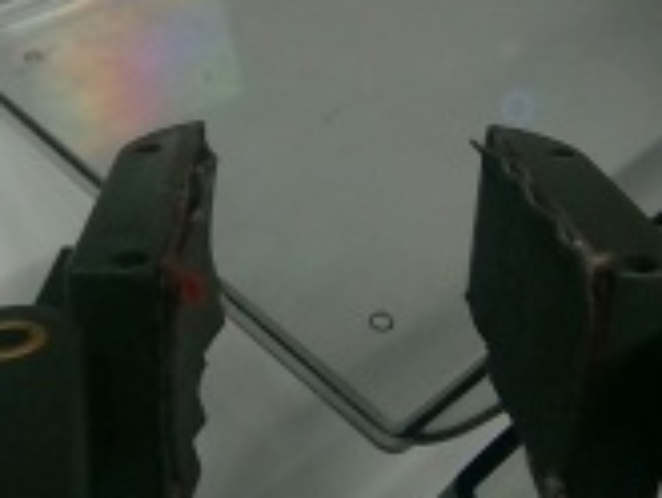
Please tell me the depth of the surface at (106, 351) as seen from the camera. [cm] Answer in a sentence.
The surface at (106, 351) appears at a camera distance of 6.9 cm.
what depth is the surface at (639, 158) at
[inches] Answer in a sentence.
The distance from the camera to the surface at (639, 158) is 7.7 in.
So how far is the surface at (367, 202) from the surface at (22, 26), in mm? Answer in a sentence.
Taking depth into account, the surface at (367, 202) and the surface at (22, 26) are 80 mm apart.
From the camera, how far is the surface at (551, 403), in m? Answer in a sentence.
The estimated depth of the surface at (551, 403) from the camera is 0.084 m.
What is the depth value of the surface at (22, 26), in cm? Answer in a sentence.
The surface at (22, 26) sits 17.4 cm from the camera.
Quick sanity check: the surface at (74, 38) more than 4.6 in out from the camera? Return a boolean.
True
